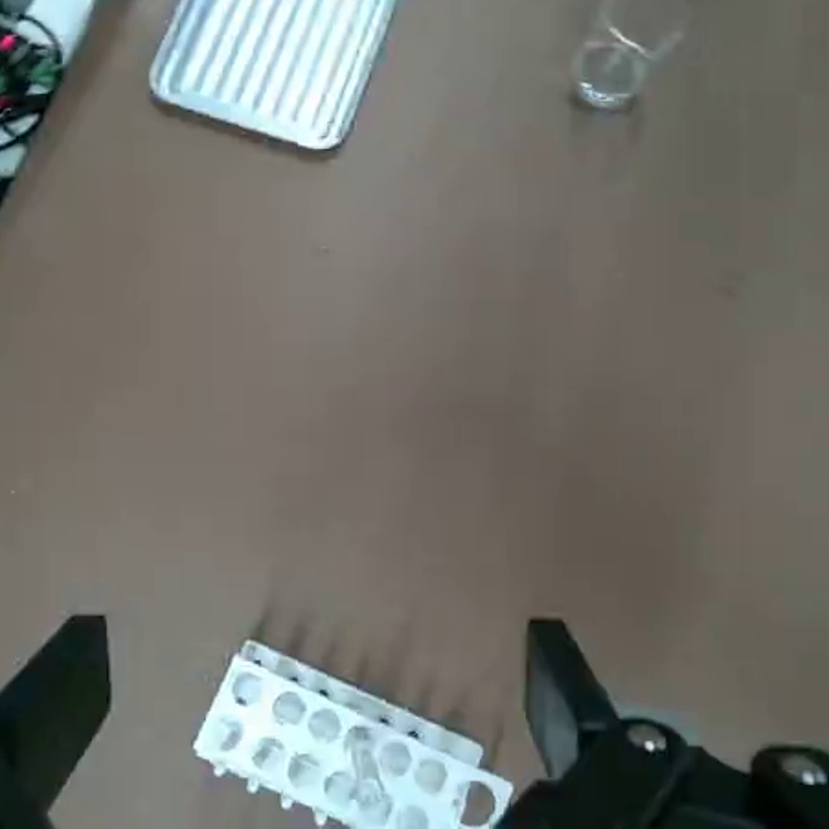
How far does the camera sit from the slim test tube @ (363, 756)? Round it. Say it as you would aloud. fifty-one centimetres
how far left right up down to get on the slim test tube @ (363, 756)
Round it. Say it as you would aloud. zero centimetres to the right, twenty-five centimetres down
